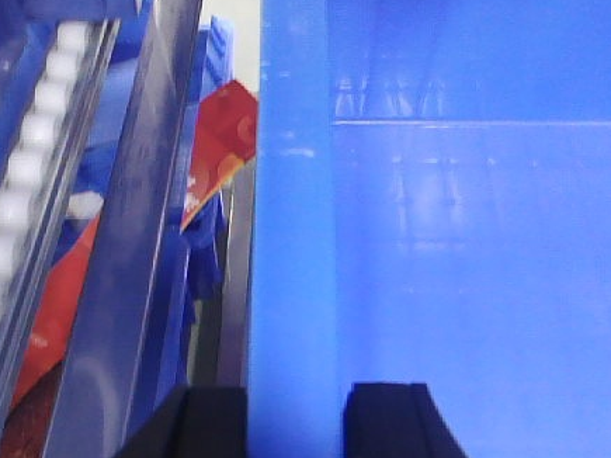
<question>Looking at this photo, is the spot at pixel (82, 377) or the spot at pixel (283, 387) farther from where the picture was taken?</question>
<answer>spot at pixel (82, 377)</answer>
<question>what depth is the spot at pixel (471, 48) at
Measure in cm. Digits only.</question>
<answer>30.5</answer>
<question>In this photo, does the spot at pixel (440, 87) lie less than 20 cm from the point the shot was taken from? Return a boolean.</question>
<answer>False</answer>
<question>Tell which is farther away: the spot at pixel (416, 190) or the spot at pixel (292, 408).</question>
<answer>spot at pixel (416, 190)</answer>
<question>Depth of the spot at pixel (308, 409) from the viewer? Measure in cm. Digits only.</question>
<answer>10.6</answer>
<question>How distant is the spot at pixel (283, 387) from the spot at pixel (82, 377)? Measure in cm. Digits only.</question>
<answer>23.9</answer>
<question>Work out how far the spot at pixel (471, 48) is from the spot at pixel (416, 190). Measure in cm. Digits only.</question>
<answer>6.7</answer>
